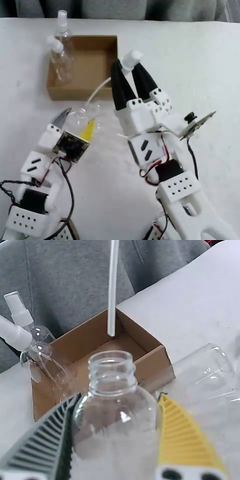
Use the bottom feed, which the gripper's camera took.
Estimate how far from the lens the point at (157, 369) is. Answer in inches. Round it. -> 10 in or so.
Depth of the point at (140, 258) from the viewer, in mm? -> 481 mm.
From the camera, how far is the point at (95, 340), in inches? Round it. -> Its depth is about 14 in.
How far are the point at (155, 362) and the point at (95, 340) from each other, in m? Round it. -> Straight line: 0.15 m.
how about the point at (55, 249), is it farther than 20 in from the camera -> no
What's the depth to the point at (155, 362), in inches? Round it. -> Depth: 10 in.
